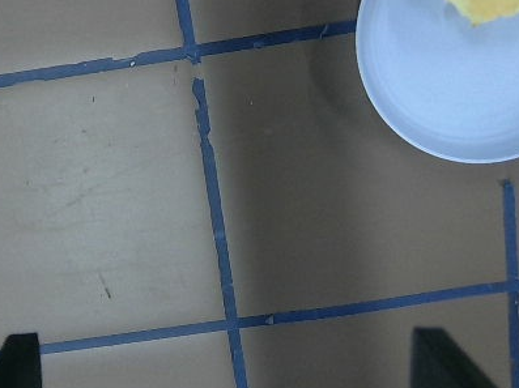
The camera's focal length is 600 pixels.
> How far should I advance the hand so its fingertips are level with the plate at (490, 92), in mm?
321mm
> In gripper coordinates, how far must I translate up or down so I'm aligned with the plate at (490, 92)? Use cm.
up 5.2cm
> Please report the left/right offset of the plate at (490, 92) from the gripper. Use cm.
right 23.7cm
